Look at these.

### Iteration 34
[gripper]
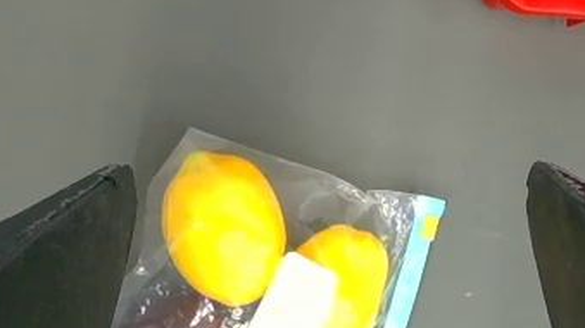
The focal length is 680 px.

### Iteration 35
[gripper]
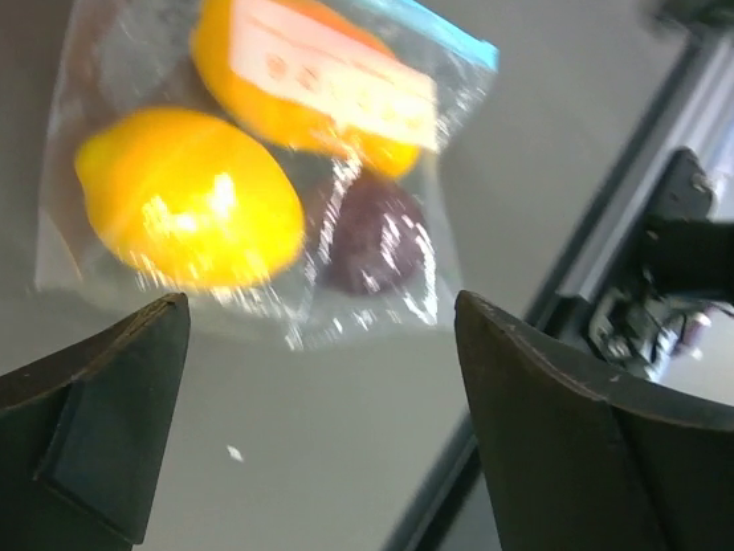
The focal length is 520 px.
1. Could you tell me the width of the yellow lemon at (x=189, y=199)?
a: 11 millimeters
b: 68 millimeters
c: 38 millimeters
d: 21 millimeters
b
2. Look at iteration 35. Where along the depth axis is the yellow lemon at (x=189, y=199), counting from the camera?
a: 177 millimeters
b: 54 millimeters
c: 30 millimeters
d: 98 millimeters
a
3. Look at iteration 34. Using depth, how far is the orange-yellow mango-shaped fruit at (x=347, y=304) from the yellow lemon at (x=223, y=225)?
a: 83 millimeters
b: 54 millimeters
a
